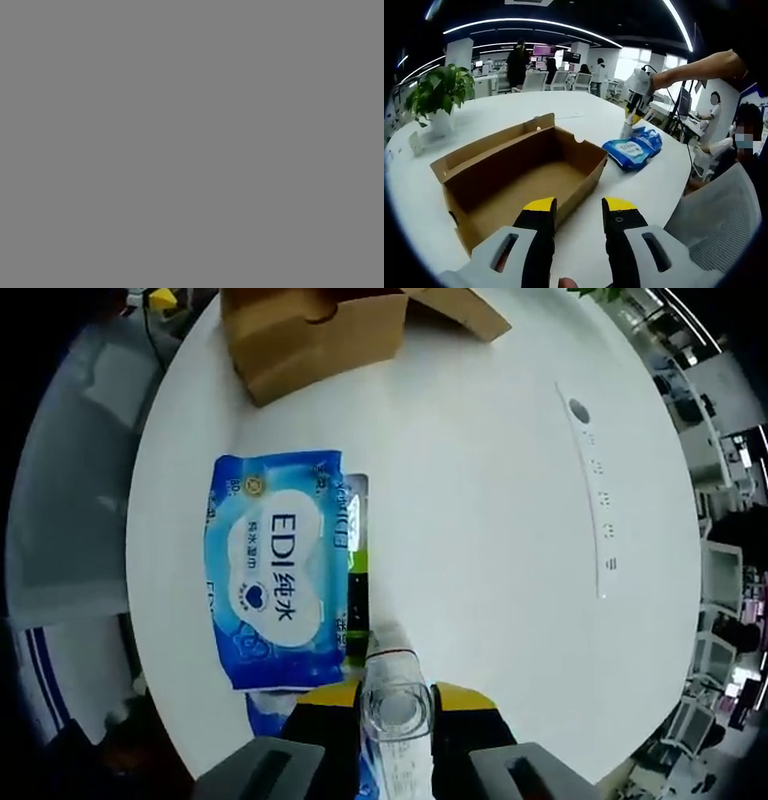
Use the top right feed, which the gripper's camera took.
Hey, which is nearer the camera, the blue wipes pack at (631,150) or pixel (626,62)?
blue wipes pack at (631,150)
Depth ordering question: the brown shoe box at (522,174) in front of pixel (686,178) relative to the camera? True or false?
true
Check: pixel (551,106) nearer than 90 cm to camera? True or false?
true
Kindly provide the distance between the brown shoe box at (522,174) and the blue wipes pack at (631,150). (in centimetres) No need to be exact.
32
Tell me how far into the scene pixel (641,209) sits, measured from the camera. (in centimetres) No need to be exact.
24
